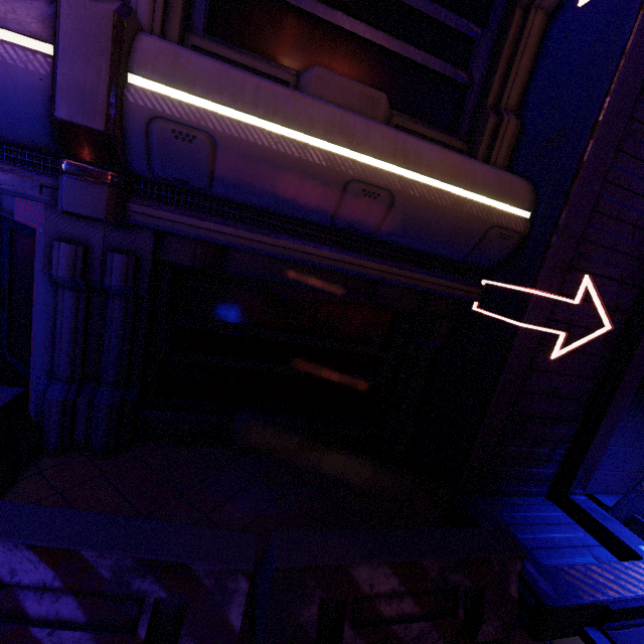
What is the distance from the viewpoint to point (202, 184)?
3.30 m

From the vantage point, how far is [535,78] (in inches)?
171

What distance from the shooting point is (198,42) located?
357 centimetres

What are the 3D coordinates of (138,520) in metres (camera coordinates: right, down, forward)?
(-1.43, 1.55, 2.51)

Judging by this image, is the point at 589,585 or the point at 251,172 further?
the point at 589,585

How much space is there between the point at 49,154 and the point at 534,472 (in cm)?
742

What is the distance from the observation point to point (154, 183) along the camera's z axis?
3.38 metres

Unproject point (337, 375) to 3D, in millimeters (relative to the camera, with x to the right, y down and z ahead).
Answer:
(258, 892, 5336)

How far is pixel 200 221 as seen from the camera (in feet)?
11.4

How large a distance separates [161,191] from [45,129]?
977 millimetres

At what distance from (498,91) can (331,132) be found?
2.88 metres

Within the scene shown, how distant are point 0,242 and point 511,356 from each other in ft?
24.3

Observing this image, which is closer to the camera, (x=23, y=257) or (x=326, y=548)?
(x=326, y=548)

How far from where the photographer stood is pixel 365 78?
4289mm

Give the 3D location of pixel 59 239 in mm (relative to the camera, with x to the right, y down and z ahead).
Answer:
(-2900, -907, 3562)

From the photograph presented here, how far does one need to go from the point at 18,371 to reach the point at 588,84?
835 centimetres

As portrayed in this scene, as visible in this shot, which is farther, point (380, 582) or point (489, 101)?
point (489, 101)

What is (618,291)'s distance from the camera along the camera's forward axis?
446 cm

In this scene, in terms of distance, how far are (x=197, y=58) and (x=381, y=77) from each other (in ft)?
8.35

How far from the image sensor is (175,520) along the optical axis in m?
3.55

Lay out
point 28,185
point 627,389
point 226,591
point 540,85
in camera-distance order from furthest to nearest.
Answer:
point 627,389 > point 540,85 > point 28,185 > point 226,591

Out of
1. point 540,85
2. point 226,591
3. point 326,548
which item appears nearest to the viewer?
point 226,591

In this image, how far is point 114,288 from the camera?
12.3 feet
